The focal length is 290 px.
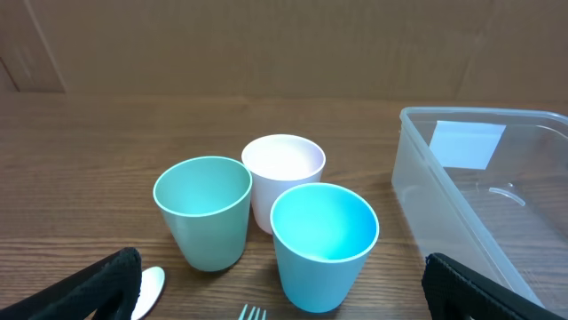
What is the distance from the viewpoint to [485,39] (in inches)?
21.01

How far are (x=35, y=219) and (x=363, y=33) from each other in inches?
21.70

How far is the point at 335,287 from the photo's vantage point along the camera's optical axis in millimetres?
202

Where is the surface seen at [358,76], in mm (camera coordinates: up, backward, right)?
(167, -570, 145)

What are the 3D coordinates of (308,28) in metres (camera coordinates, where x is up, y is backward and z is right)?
(0.239, -0.516, 0.042)

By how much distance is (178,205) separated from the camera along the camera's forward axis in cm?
25.9

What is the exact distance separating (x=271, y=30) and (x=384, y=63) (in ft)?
0.741

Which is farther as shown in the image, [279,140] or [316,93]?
[316,93]

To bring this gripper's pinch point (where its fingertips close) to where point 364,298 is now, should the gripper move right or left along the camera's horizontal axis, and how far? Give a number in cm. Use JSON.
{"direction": "right", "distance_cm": 6.9}

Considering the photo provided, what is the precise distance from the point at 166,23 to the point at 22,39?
267mm

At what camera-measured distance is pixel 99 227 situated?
0.300 metres

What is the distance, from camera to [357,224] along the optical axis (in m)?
0.225

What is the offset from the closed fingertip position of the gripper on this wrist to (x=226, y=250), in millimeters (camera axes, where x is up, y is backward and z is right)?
(-42, -149, -48)

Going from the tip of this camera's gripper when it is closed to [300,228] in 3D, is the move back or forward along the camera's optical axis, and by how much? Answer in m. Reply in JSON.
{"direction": "forward", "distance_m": 0.157}

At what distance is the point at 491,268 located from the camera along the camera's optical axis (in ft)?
0.587

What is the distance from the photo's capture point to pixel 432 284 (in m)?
0.091

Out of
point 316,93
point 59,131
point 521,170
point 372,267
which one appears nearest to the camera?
point 372,267

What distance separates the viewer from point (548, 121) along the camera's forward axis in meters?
0.320

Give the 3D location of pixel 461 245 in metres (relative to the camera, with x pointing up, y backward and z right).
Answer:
(-0.065, -0.220, 0.135)

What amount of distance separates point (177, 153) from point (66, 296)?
1.220 feet

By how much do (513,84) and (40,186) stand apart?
82.6 cm

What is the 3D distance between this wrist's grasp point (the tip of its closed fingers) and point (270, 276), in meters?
0.179

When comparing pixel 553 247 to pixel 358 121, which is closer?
pixel 553 247

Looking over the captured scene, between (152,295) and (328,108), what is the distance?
43.2cm

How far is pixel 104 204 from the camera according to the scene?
328mm

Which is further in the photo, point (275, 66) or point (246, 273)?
point (275, 66)

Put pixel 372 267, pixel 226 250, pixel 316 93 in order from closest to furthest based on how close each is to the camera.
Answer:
pixel 226 250, pixel 372 267, pixel 316 93
